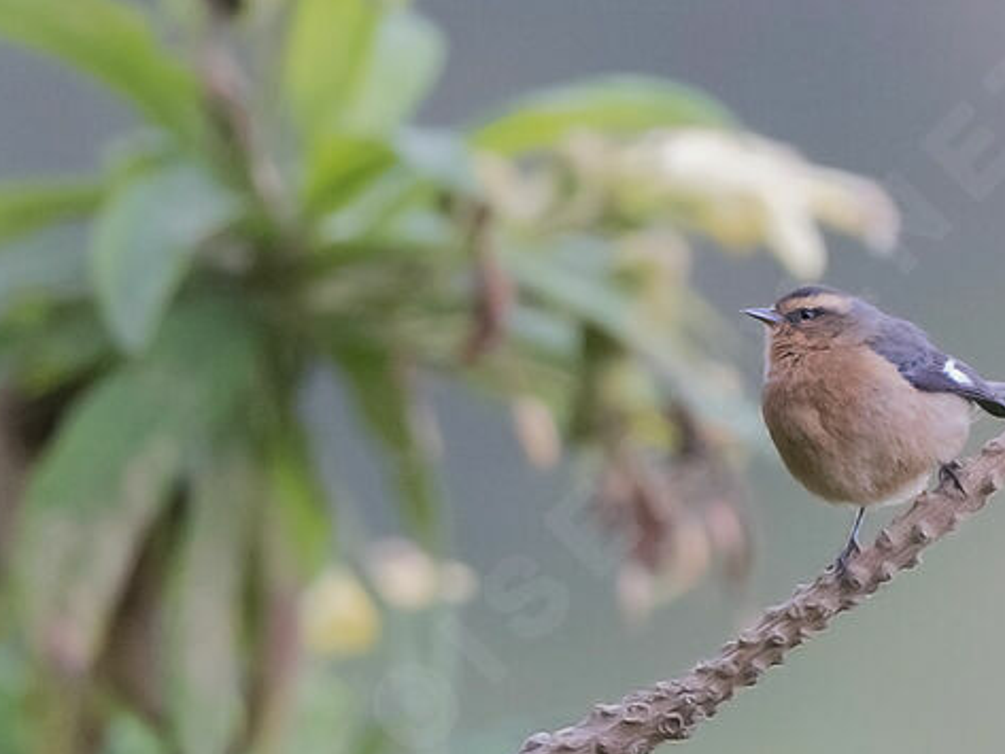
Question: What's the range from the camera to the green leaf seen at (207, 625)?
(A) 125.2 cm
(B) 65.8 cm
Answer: A

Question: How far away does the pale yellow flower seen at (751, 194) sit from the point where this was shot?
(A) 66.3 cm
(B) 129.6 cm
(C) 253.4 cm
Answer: B

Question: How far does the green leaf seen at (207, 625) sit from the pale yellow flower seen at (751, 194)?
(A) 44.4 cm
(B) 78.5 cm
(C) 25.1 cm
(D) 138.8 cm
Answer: C

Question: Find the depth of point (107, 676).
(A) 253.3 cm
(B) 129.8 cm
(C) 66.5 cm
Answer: B

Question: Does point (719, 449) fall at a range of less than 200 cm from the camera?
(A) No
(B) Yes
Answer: B

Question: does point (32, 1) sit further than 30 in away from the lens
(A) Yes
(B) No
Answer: A

